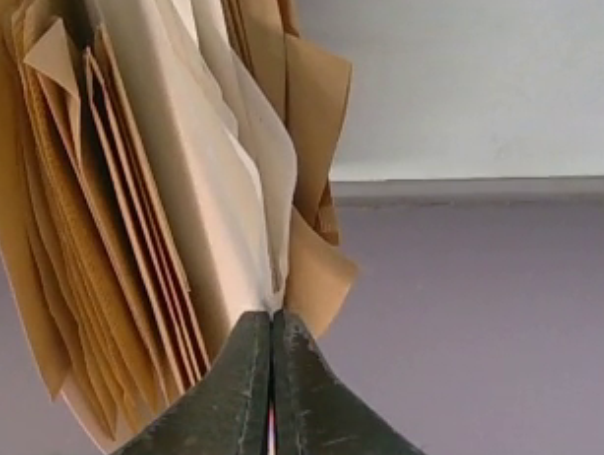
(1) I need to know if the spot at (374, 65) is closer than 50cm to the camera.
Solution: Yes.
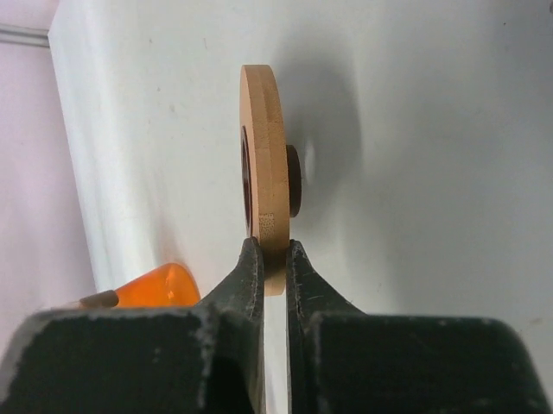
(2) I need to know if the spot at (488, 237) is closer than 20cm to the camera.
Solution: Yes.
